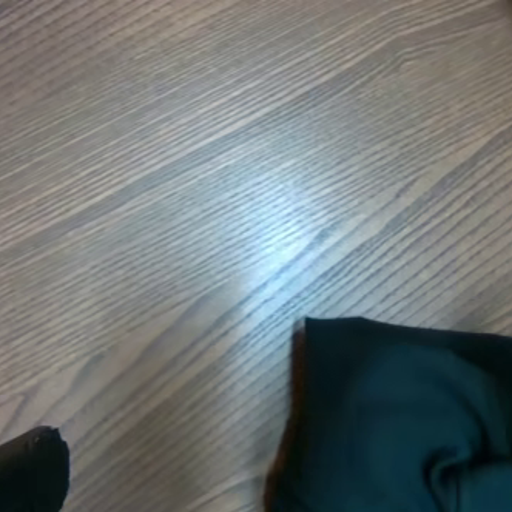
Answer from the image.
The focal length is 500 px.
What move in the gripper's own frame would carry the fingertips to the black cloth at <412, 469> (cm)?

Move the gripper 5.9 cm to the right, 15.3 cm down and 13.9 cm forward.

